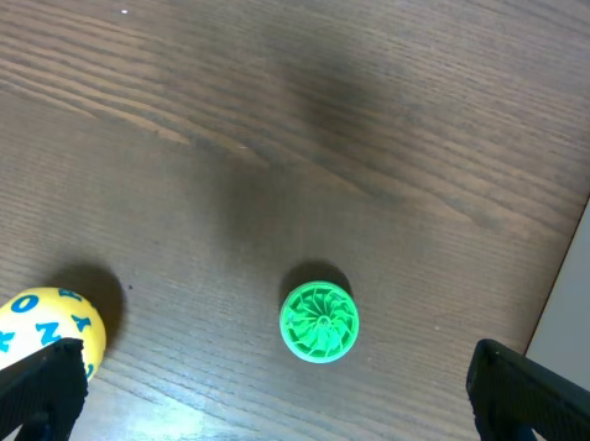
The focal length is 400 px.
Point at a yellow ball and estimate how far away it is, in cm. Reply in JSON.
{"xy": [47, 315], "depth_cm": 21.9}
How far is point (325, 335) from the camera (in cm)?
25.6
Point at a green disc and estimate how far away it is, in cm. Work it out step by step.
Pixel: (319, 316)
Edges: (319, 281), (319, 362)
Apparent span = 362 - 281 = 81 px
Actual span ≈ 5.2 cm
Distance = focal length · actual span / apparent span = 400 · 5.2 / 81 = 25.7 cm
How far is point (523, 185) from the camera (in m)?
0.31
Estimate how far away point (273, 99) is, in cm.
31.3
